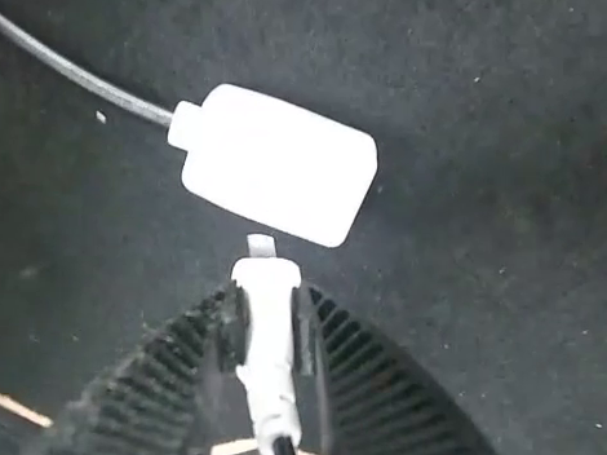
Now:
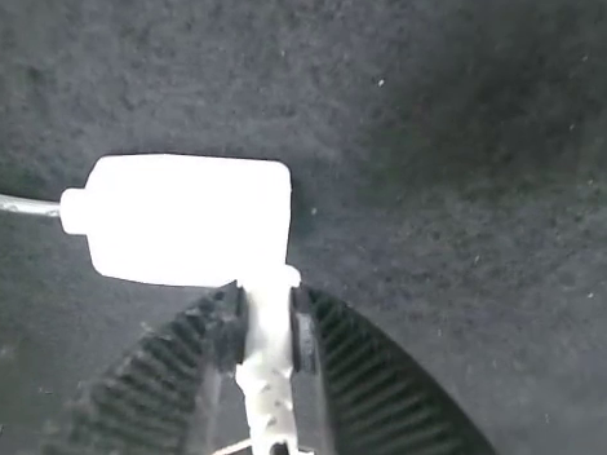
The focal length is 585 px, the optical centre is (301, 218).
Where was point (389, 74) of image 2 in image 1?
[486, 74]
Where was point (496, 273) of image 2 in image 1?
[514, 289]
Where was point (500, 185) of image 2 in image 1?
[543, 198]
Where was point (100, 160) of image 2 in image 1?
[220, 86]
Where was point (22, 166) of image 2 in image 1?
[142, 76]
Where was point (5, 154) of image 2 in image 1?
[133, 61]
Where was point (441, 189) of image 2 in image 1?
[494, 190]
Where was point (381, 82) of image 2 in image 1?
[478, 78]
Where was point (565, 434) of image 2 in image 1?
out of view
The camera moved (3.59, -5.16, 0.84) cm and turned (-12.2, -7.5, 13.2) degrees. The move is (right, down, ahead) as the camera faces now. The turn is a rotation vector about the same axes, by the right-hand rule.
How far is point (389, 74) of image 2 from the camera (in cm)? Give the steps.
In image 1: (486, 74)
Lens distortion: small
With the camera's turn undone = (486, 74) rotated by (12.2, 7.5, -13.2) degrees = (536, -134)
Parallax in y = -134 - 74 = -208 px
Pixels from centre = -134 - 218 = -352 px
Depth = (focal length × move down - pixels from centre × move ahead) / parallax = (585 × (-5.16) - (-352) × 0.84) / (-208) = (-3018.6 - (-295.68)) / (-208) = -2722.92 / (-208) = 13.1 cm
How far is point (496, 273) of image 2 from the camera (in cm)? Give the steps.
In image 1: (514, 289)
Lens distortion: small
With the camera's turn undone = (514, 289) rotated by (12.2, 7.5, -13.2) degrees = (604, 102)
Parallax in y = 102 - 273 = -171 px
Pixels from centre = 102 - 218 = -116 px
Depth = (focal length × move down - pixels from centre × move ahead) / parallax = (585 × (-5.16) - (-116) × 0.84) / (-171) = (-3018.6 - (-97.44)) / (-171) = -2921.16 / (-171) = 17.1 cm
